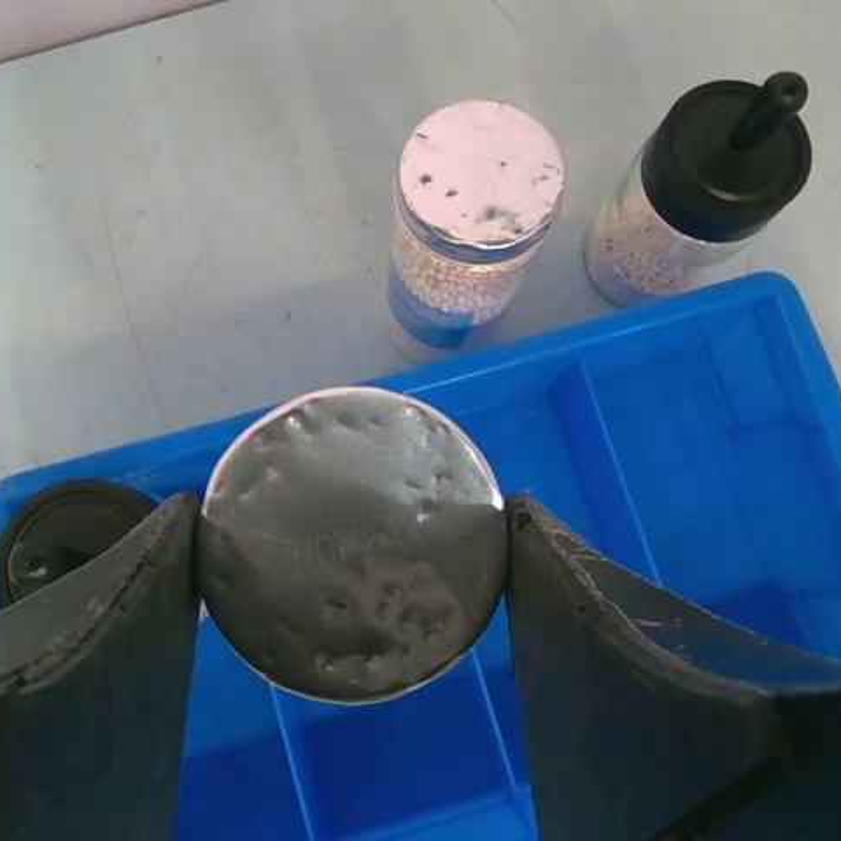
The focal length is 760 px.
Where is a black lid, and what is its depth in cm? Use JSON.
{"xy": [724, 167], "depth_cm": 29.8}
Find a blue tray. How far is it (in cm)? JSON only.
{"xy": [663, 416], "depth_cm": 38.4}
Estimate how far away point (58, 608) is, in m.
0.089
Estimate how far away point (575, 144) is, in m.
0.419
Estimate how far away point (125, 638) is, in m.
0.088
